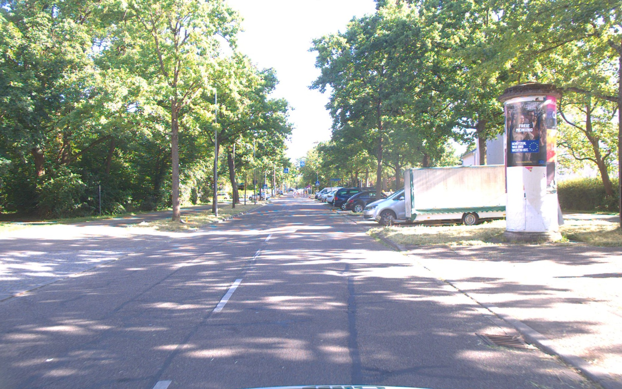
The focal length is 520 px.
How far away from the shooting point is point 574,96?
16356 millimetres

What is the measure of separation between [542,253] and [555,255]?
403 mm

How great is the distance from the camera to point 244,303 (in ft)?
24.2

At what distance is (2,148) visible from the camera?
2550 centimetres

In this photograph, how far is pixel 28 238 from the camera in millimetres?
18841

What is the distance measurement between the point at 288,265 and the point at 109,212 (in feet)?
96.8

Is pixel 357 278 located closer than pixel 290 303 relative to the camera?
No

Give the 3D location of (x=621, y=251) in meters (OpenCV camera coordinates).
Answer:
(7.16, 1.34, 12.26)

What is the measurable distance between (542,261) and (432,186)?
29.4ft

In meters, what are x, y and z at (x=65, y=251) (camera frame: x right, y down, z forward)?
(-7.37, 1.67, 15.40)

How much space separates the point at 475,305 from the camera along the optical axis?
7.34 m

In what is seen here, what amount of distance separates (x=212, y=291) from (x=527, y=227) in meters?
9.41

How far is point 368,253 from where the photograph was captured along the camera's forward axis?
13.3 metres

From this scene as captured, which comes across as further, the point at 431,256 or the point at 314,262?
the point at 431,256

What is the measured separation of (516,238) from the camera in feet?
47.1

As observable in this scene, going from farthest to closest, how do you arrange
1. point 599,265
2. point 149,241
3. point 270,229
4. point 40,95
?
point 40,95 → point 270,229 → point 149,241 → point 599,265

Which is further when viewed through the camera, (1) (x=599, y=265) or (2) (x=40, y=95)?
(2) (x=40, y=95)

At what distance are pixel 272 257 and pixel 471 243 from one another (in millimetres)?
5439

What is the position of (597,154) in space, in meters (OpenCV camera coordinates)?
(15.94, -2.01, 29.64)

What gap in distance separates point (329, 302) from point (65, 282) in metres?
6.01

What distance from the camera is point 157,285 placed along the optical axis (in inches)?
365

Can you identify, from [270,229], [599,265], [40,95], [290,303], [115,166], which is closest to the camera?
[290,303]

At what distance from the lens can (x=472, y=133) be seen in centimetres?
3306
